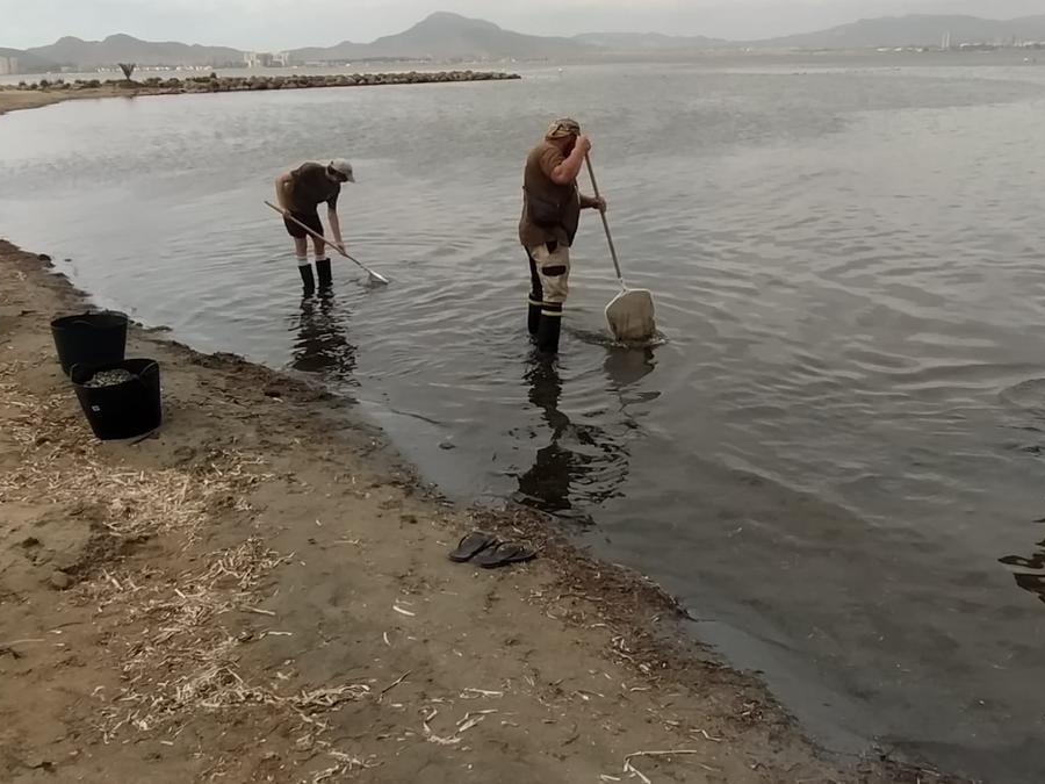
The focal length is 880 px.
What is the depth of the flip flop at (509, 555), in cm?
522.3
